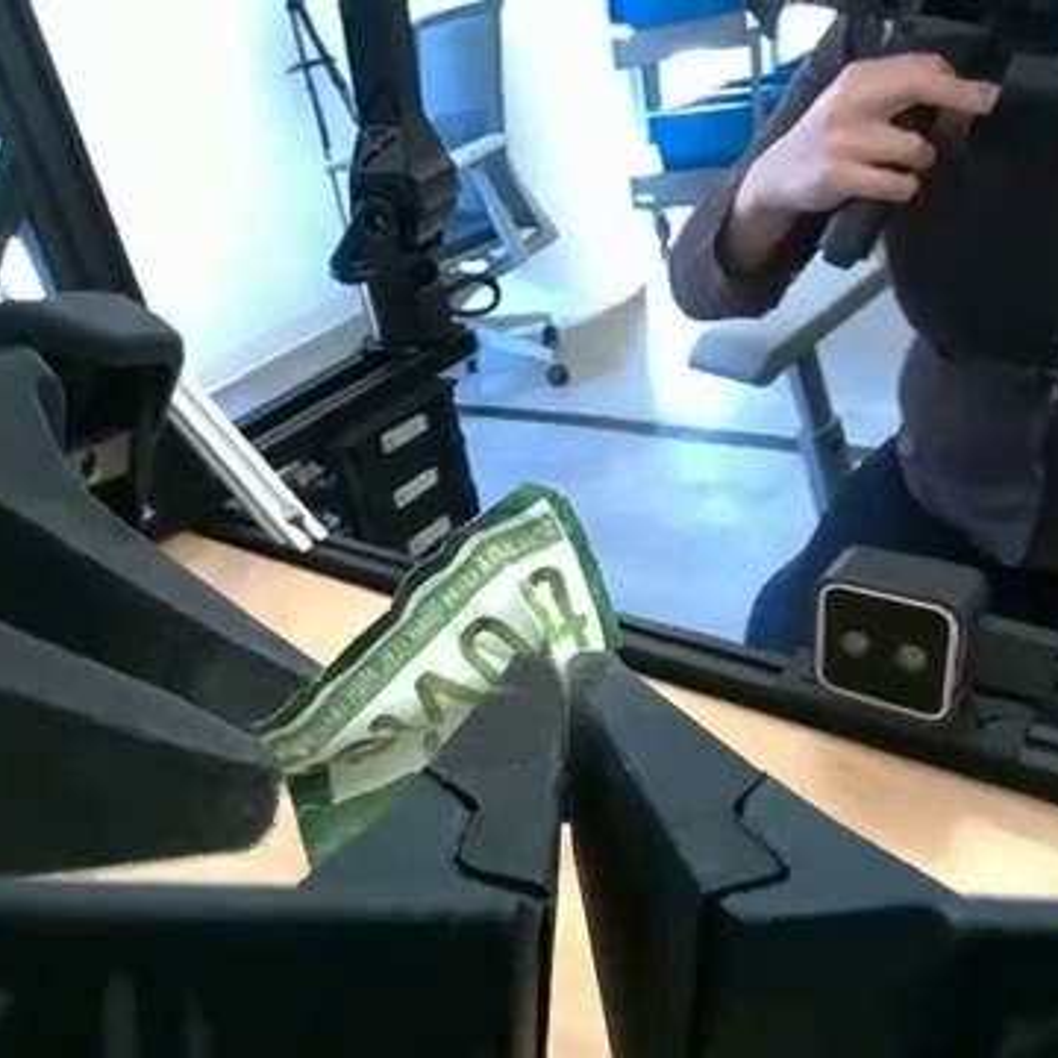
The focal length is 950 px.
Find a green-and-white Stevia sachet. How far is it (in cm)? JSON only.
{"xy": [501, 601], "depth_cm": 12.2}
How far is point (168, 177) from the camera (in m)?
2.95
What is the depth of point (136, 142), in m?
2.85
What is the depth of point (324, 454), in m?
0.66
